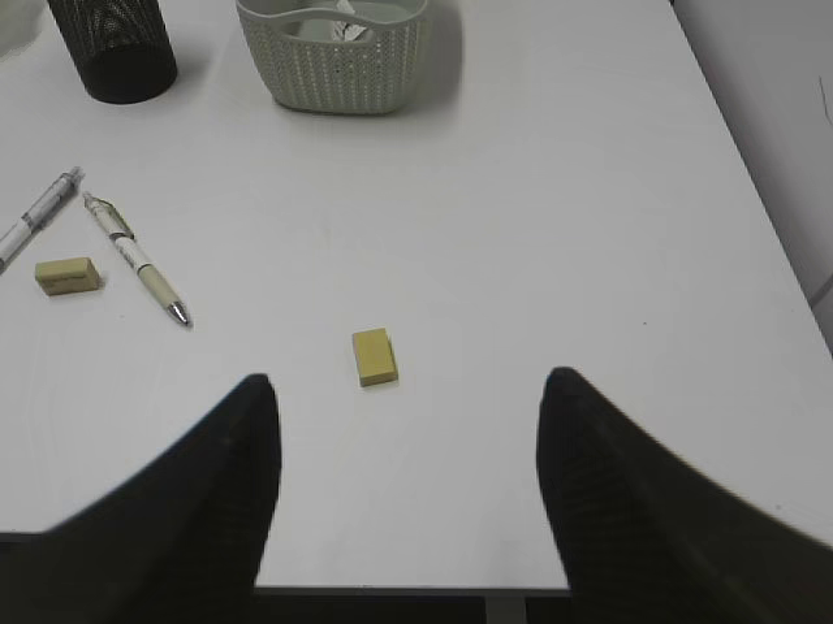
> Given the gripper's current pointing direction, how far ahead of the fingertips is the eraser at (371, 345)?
About 9.2 in.
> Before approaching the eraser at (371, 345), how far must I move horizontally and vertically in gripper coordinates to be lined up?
0.8 in left / 4.6 in down.
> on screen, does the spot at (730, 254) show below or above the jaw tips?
Above.
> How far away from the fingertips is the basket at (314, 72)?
About 16.6 in.
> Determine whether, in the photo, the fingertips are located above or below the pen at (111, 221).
Below.
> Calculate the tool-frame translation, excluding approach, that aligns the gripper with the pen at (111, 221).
7.9 in left / 2.7 in down.
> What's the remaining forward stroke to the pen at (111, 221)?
About 12.9 in.
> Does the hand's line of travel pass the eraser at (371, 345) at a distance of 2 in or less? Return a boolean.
False
